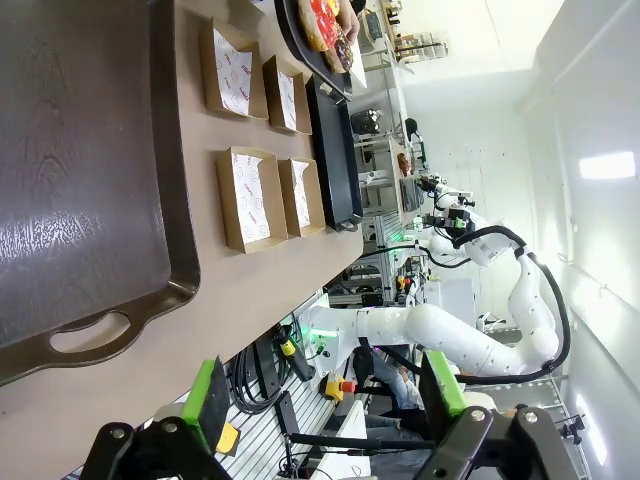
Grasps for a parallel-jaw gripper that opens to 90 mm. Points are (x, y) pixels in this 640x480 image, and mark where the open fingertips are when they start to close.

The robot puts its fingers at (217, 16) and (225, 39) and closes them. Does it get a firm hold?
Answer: Yes

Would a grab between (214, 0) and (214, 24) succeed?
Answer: No

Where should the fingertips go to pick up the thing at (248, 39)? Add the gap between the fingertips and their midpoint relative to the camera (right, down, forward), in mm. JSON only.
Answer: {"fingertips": [[229, 21], [230, 45]], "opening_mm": 48, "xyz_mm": [-141, -335, 493]}

